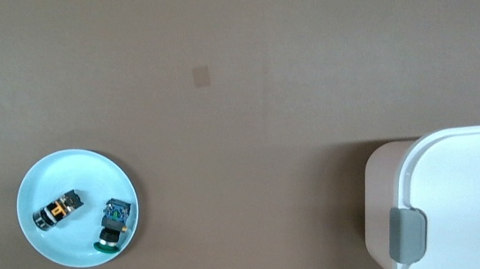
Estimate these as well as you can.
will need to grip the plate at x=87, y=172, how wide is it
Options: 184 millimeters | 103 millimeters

184 millimeters

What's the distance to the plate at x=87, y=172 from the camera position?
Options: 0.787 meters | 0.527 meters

0.527 meters

